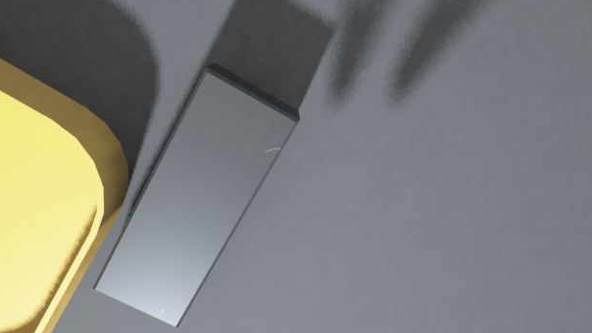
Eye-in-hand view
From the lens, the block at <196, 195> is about 16.0 centimetres away.
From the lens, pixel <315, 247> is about 18.9 centimetres away.
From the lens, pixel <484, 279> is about 19.5 centimetres away.
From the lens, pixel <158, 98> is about 17.1 centimetres away.
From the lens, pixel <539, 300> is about 19.8 centimetres away.
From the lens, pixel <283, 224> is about 18.6 centimetres away.
